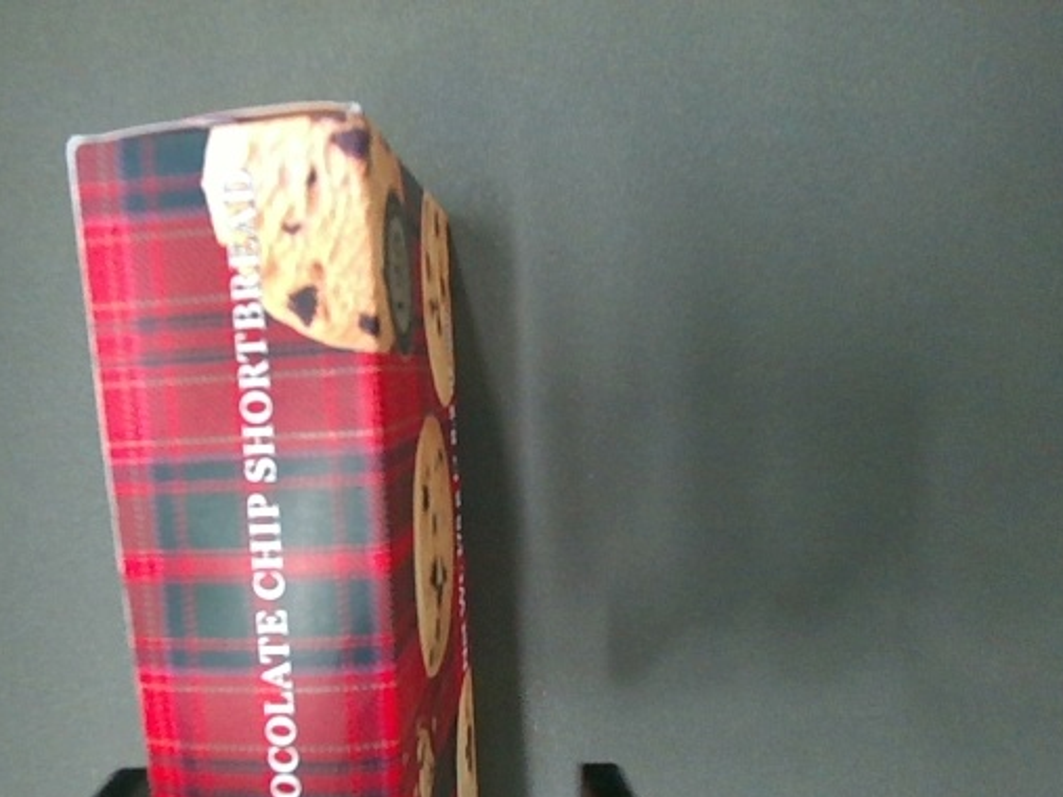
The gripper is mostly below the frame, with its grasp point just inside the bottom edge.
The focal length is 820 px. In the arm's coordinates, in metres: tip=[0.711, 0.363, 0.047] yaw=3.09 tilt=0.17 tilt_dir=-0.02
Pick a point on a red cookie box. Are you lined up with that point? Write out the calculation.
Red cookie box: pixel (296, 567)
Where the gripper would land: (361, 774)
Error right in the image ≈ 0.003 m
Error up in the image ≈ 0.053 m
Image right, in the arm's axes = (cos(yaw), sin(yaw)) = (cos(3.09), sin(3.09)) = (-0.999, 0.052)
Image up, in the arm's axes = (-sin(yaw), cos(yaw)) = (-0.052, -0.999)
Move = error right × image right + error up × image up = 0.003 × (-0.999, 0.052) + 0.053 × (-0.052, -0.999) = (-0.006, -0.053) m
Target = tip + move = (0.711, 0.363) + (-0.006, -0.053) = (0.705, 0.310) m
Distance to move = √((-0.006)² + (-0.053)²) = 0.053 m
Lined up (within 0.02 m)? 0.053 ≥ 0.02, so no
